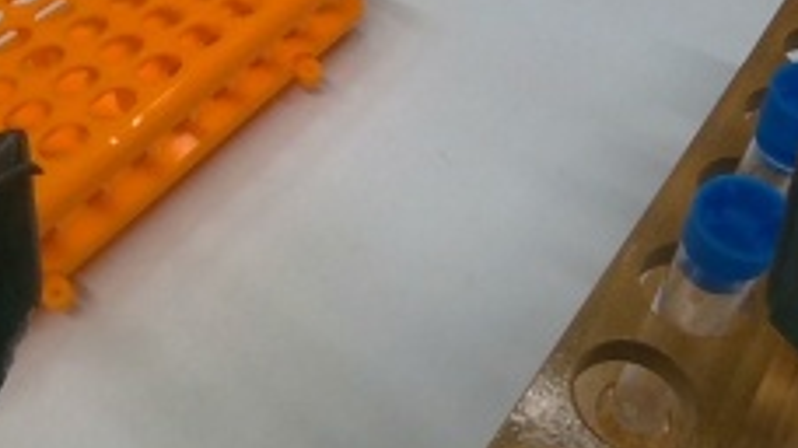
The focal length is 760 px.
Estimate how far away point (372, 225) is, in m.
0.284
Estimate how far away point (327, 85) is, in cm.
34.1
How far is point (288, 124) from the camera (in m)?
0.326
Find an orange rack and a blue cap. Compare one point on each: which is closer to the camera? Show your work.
Orange rack: pixel (120, 54), depth: about 30.1 cm
Blue cap: pixel (736, 218), depth: about 13.1 cm
Comparison: 13.1 < 30.1
Answer: blue cap
